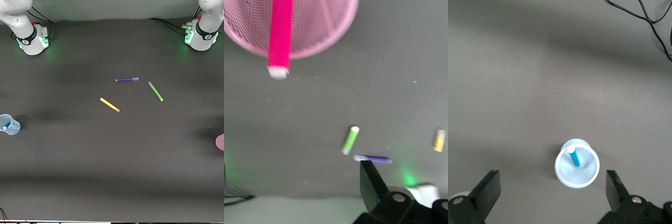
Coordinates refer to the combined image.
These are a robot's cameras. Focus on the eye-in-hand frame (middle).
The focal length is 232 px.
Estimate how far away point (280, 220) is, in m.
0.838
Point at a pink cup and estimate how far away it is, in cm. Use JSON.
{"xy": [235, 8], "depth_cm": 16.9}
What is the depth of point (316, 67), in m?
0.337
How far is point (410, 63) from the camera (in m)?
0.352
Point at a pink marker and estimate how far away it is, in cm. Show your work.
Position in the image: (281, 8)
Edges: (272, 10), (293, 11)
Size in pixels = √((293 - 272)² + (11 - 10)²) = 21 px
Real size ≈ 1.4 cm
Distance = focal length × real size / size in pixels = 232 × 1.4 / 21 = 15.5 cm
